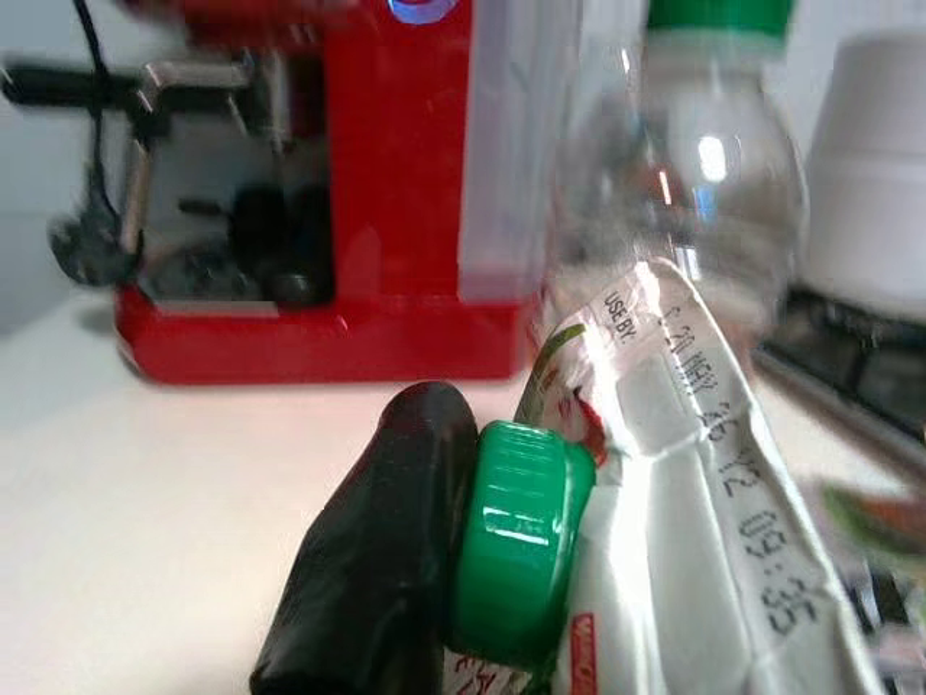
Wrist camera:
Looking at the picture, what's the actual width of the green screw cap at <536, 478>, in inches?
approximately 0.5 inches
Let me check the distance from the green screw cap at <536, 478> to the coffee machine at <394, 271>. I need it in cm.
approximately 24.4 centimeters
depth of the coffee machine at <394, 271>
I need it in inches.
approximately 12.0 inches
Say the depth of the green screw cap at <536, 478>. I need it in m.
approximately 0.071 meters
